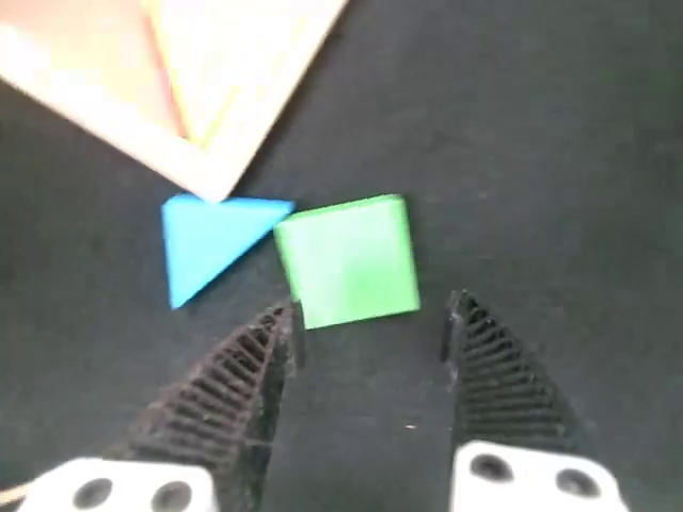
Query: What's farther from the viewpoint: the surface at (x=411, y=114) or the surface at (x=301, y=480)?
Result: The surface at (x=301, y=480).
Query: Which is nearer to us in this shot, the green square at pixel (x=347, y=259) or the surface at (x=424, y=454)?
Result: The green square at pixel (x=347, y=259).
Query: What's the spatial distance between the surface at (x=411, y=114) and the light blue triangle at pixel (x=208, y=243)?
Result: 2.7 inches.
